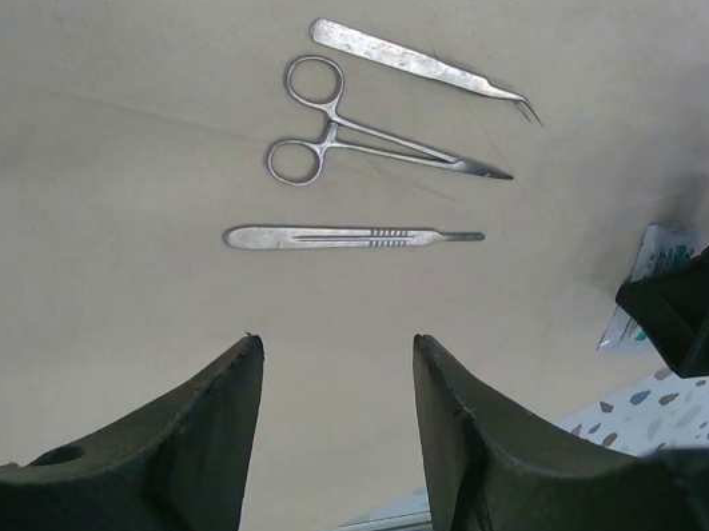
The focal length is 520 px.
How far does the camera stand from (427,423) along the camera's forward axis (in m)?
0.118

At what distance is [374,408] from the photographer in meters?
0.312

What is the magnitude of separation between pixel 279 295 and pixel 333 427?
9.7cm

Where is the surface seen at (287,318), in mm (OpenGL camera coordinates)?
(-34, -27, -269)

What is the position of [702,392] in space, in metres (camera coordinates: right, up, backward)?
(0.283, -0.104, -0.413)

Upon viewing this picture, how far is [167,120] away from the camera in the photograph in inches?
8.39

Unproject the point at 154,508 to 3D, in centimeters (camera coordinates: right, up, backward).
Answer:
(-2.6, -3.2, -6.9)

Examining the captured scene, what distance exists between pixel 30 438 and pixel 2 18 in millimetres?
190

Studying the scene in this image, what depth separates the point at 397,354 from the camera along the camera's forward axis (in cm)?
29.9

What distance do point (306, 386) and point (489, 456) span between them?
22.9cm

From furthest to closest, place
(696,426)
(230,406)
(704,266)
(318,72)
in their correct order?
(696,426) > (704,266) > (318,72) > (230,406)

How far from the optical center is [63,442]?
0.863 ft

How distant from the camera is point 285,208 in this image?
0.243 meters

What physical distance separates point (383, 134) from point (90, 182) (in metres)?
0.128

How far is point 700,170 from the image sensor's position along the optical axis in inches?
12.04

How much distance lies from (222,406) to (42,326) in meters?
0.175

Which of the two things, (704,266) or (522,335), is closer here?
(704,266)

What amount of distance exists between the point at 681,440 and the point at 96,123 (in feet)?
1.604

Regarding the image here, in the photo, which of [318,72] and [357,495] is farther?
[357,495]

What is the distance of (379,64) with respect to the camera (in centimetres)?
22.7

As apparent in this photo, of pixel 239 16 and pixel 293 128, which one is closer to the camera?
pixel 239 16

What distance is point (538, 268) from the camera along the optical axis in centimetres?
30.2

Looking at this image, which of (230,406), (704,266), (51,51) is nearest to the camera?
(230,406)
